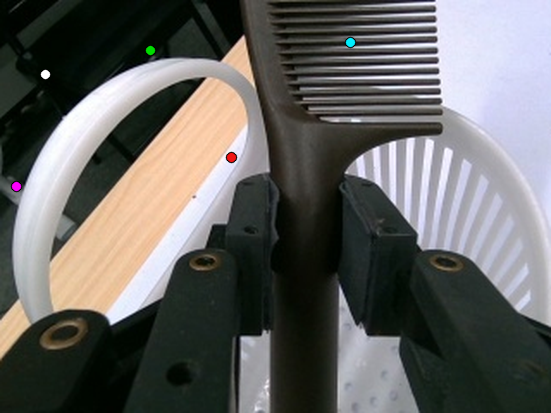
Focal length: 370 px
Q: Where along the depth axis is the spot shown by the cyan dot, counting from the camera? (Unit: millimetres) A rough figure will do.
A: 101 mm
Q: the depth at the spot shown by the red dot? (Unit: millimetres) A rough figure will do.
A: 255 mm
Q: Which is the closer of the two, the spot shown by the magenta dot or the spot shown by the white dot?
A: The spot shown by the white dot
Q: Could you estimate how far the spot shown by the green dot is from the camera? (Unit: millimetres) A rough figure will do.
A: 911 mm
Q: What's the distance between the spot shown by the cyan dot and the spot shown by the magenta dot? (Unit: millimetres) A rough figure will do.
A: 1498 mm
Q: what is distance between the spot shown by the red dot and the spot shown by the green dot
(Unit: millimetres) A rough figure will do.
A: 793 mm
